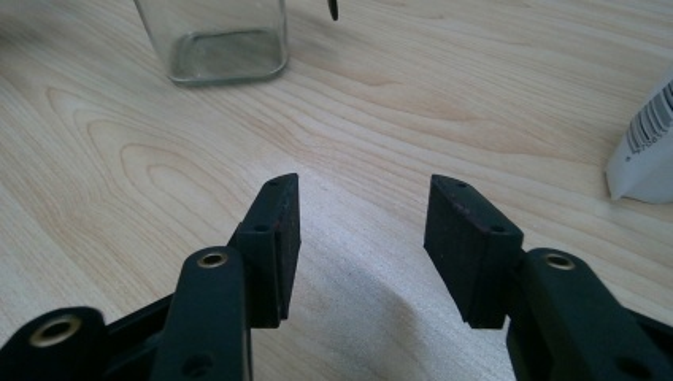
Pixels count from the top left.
Input: Between the carton @ (646,150) and the point at (637,30), how far is it, in millimetres? Leave out the unit.
Output: 177
Input: Give me the range from the camera to the jar @ (218,43). I need it in millimetres. Leave out the unit.
Output: 191
Input: The carton @ (646,150) and the point at (480,321): which of them is farther from the lens?
Output: carton @ (646,150)
Input: Estimate how far the jar @ (218,43) lies from the point at (235,223) in the physical scene. I need it in millimetres. Leave out the unit.
Output: 112
Input: Where along the depth axis is the point at (361,324), counting from the camera, in millimetres? Leave out the unit.
Output: 115
